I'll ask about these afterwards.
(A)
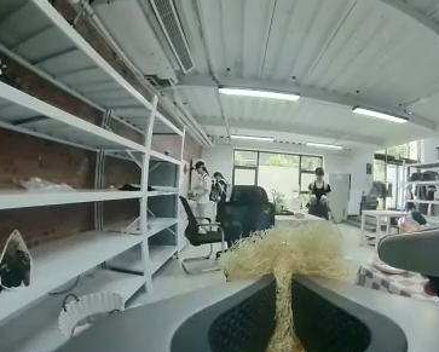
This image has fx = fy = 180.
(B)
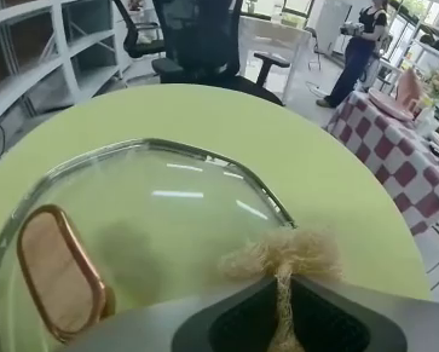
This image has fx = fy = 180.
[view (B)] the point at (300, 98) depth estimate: 7 feet.
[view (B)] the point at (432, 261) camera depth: 2 feet.
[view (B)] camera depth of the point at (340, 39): 12 feet.
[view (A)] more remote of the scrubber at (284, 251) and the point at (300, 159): The point at (300, 159).
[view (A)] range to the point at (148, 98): 9 feet.
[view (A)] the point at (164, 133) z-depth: 10 feet.
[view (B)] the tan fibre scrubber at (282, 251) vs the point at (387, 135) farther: The point at (387, 135).
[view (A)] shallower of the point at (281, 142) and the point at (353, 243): The point at (353, 243).
